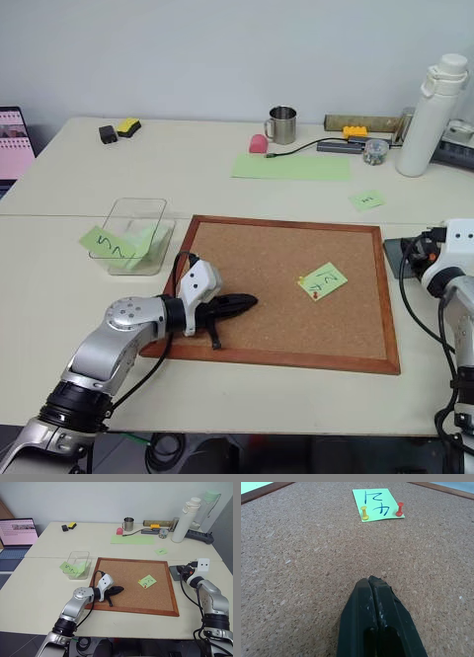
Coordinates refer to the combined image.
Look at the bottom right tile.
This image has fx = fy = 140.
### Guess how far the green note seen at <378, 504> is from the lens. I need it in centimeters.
17.9 cm

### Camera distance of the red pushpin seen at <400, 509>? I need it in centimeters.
16.0 cm

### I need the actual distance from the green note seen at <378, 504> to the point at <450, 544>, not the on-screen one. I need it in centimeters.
9.4 cm

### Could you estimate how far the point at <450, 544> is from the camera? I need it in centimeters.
14.0 cm

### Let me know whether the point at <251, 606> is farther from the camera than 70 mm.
yes

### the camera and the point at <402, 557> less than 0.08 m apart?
no

